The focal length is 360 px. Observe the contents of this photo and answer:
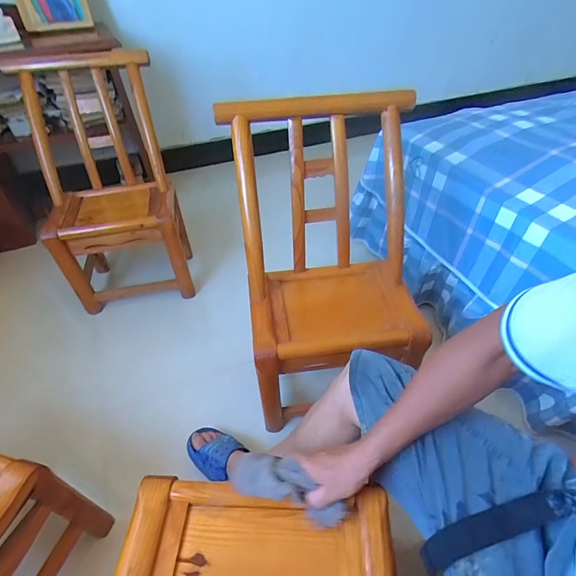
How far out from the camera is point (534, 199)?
857mm

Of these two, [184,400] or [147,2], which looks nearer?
[184,400]

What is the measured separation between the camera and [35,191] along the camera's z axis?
5.915 feet

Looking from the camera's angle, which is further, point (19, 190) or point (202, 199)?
point (202, 199)

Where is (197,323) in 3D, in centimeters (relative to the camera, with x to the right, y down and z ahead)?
(-32.7, 13.2, 130.6)

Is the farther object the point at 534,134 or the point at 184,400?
the point at 184,400

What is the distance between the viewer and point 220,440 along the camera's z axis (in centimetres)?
85.3

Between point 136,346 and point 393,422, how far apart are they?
41.60 inches

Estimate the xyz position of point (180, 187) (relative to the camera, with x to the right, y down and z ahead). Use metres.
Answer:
(-0.598, -0.548, 2.061)

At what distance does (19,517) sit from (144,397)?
639mm

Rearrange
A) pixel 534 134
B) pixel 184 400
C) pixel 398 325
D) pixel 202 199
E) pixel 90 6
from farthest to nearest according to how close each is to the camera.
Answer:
1. pixel 202 199
2. pixel 90 6
3. pixel 184 400
4. pixel 534 134
5. pixel 398 325

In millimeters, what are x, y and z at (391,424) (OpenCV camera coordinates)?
(134, 177, 456)

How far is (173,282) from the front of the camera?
4.227 feet

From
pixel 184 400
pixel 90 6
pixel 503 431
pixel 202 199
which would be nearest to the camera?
pixel 503 431

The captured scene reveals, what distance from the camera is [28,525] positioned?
0.607m

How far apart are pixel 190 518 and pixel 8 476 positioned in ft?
1.012

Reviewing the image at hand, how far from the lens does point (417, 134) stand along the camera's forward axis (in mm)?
1160

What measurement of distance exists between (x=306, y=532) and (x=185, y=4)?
173.6 cm

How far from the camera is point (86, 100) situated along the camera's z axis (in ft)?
3.737

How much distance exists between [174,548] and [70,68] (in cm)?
123.6

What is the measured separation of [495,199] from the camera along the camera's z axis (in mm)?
896

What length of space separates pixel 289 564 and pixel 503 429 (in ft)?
1.144

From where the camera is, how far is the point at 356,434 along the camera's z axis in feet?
1.987
